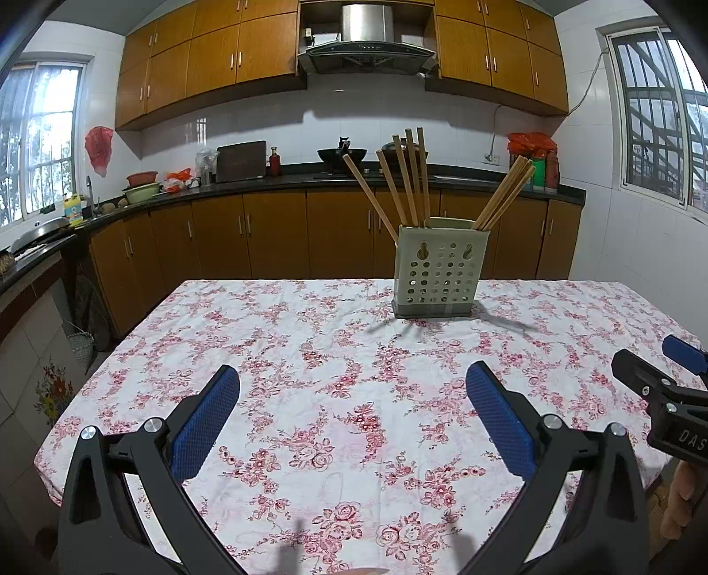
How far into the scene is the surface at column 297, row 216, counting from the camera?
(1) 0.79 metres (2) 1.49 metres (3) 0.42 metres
(2)
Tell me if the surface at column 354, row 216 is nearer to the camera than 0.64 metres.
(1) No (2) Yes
(1)
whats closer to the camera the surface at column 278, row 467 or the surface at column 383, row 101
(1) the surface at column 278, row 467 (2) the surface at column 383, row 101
(1)
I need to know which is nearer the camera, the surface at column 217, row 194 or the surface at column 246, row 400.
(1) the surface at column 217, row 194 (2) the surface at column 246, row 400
(2)
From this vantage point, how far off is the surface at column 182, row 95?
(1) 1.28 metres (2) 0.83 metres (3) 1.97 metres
(1)
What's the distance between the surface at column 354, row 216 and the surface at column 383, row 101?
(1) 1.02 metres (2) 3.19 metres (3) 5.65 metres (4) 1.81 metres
(1)
